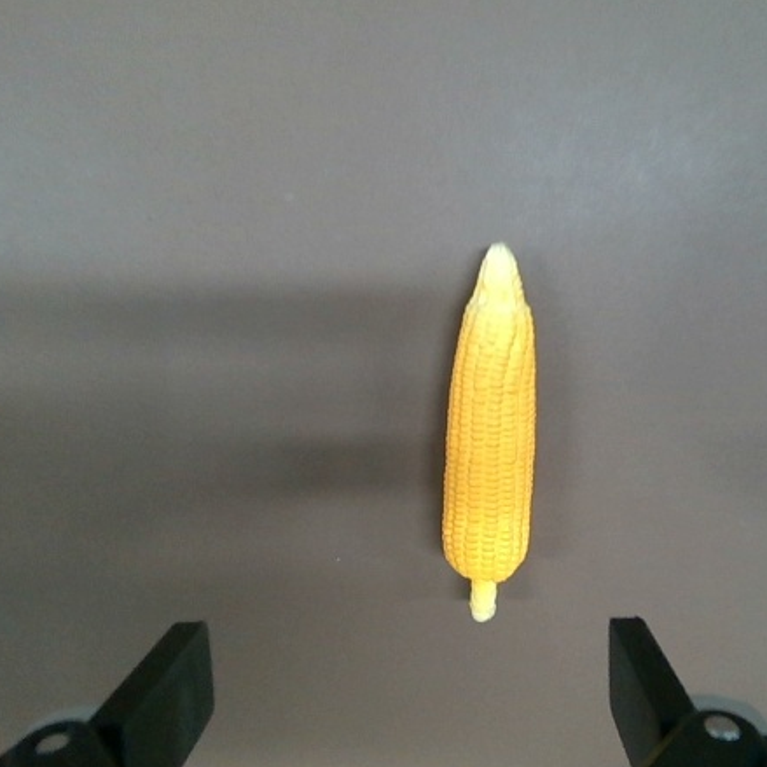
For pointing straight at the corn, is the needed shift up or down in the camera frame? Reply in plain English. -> In the wrist camera image, pointing straight at the corn requires the gripper to move up.
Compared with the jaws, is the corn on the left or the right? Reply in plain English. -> To reach the corn, the hand has to go right.
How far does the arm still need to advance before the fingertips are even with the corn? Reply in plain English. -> To be level with the corn, the gripper must still advance 17.5 centimetres.
